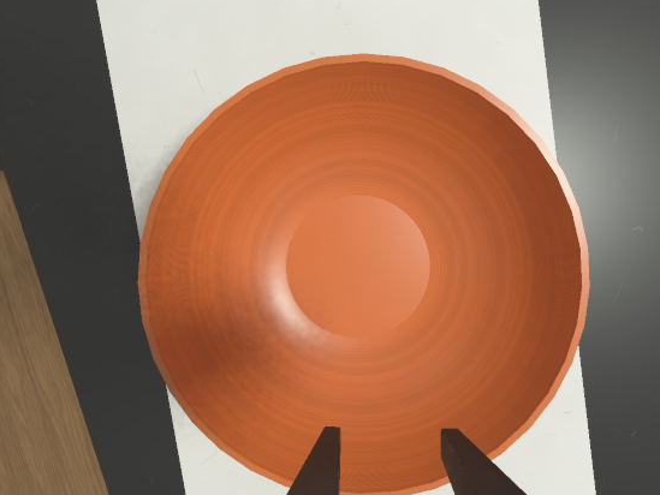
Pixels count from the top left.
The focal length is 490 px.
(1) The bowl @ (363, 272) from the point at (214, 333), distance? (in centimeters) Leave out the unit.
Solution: 8.1
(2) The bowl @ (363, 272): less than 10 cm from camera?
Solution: no
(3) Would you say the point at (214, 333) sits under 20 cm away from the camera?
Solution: no
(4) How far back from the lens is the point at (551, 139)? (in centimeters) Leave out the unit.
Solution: 25.3
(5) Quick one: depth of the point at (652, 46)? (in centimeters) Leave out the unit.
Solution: 24.8
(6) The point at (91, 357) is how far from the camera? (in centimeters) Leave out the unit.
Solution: 27.1
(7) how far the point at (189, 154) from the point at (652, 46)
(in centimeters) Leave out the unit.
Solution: 23.5
